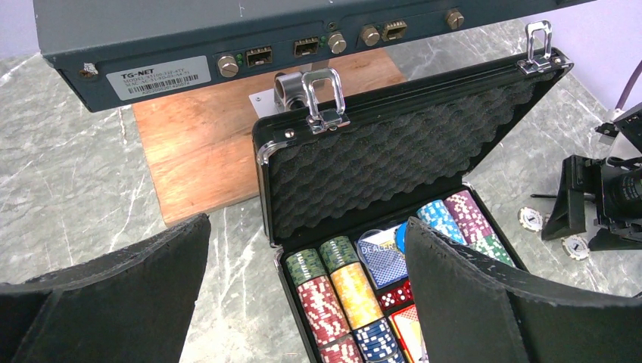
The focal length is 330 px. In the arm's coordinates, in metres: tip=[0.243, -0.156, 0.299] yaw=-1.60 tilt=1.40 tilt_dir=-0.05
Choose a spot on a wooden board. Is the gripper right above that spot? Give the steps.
Wooden board: at (194, 122)
Where the gripper would land: (283, 312)
Error right in the image ≈ -0.152 m
Error up in the image ≈ 0.262 m
Image right, in the arm's axes = (cos(yaw), sin(yaw)) = (cos(-1.60), sin(-1.60)) = (-0.029, -1.000)
Image up, in the arm's axes = (-sin(yaw), cos(yaw)) = (1.000, -0.029)
Move = error right × image right + error up × image up = -0.152 × (-0.029, -1.000) + 0.262 × (1.000, -0.029) = (0.266, 0.144) m
Target = tip + move = (0.243, -0.156) + (0.266, 0.144) = (0.509, -0.012) m
Length of the move = √(0.266² + 0.144²) = 0.302 m
Lined up (within 0.02 m)? 0.302 ≥ 0.02, so no
